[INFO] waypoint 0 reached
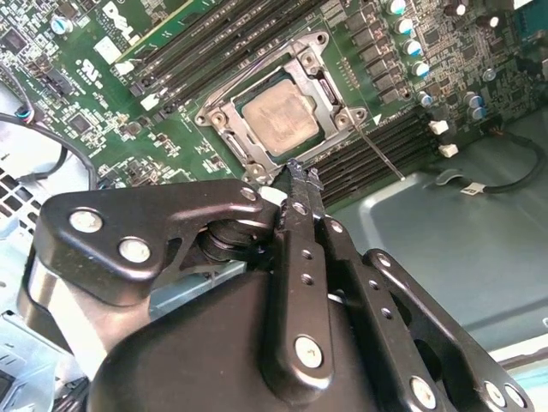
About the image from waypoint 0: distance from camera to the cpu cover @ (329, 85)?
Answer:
8.5 in
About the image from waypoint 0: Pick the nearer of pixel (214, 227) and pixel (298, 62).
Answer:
pixel (214, 227)
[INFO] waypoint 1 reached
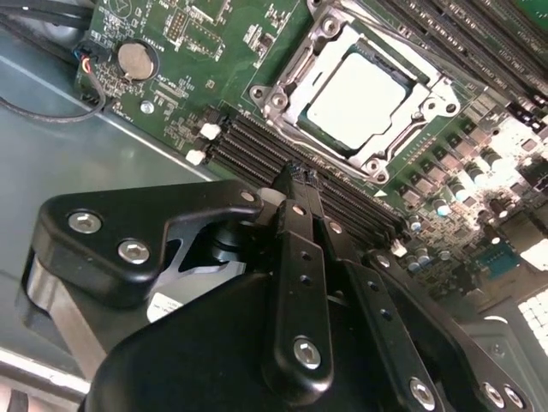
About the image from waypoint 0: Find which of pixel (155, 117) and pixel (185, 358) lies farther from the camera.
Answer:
pixel (155, 117)
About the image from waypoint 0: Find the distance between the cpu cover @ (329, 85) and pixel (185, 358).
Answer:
7.7 in
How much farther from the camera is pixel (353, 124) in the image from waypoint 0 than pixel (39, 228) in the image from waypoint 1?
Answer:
6.5 in
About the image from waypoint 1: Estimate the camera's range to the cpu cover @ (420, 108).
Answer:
7.3 in
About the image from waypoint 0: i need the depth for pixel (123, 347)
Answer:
2.2 in
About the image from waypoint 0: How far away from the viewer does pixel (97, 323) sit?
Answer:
2.5 in
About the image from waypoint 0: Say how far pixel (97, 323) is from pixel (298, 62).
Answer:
7.4 in
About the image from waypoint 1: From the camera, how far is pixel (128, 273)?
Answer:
2.6 in
